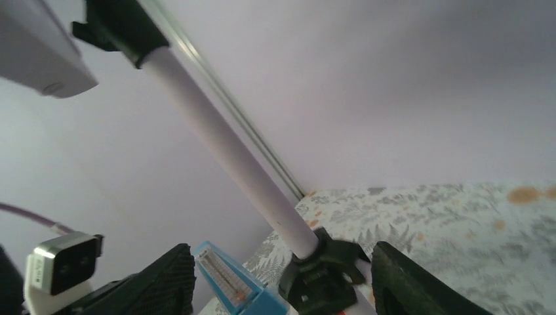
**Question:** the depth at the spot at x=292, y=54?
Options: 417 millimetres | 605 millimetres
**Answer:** 605 millimetres

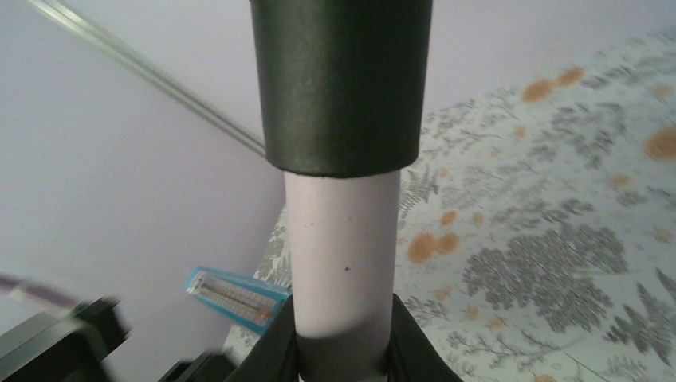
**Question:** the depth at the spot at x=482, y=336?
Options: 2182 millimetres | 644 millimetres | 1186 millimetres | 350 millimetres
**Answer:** 350 millimetres

